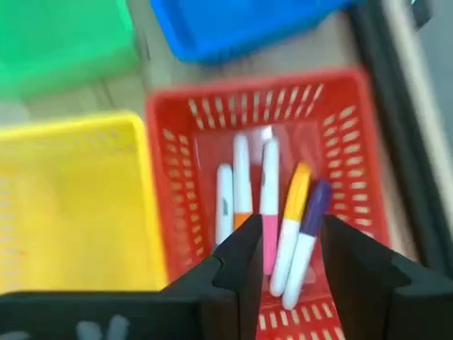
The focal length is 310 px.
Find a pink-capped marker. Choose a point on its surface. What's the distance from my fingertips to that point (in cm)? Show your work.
Where the fingertips would meet: at (291, 224), depth ≈ 10.9 cm
Pink-capped marker: at (268, 202), depth ≈ 19.6 cm
Forward = object depth − fingertip depth = 19.6 − 10.9 = 8.7 cm
Right of the fingertips ≈ -0.7 cm
Down from the fingertips ≈ 0.1 cm
Straight-line distance = √(forward² + right² + down²) = √(8.7² + (-0.7)² + 0.1²) = 8.7 cm
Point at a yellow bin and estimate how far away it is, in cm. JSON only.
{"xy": [58, 221], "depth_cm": 19.7}
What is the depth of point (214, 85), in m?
0.152
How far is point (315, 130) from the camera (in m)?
0.209
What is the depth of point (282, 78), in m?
0.155
